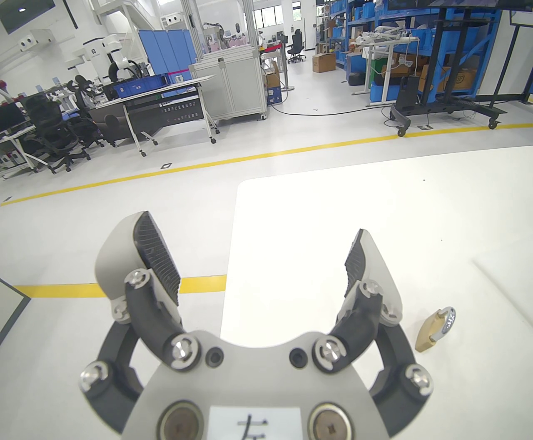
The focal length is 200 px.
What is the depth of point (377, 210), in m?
0.374
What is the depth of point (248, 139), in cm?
251.1
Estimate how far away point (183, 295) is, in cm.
112.0
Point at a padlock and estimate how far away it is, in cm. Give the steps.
Location: (434, 328)
Opposite edges: (425, 319), (442, 337)
Span in pixels = sqrt((442 - 425)**2 + (337 - 319)**2) = 25 px
Physical span ~ 2.7 cm
Depth = focal length * physical span / span in pixels = 200 * 2.7 / 25 = 21.6 cm
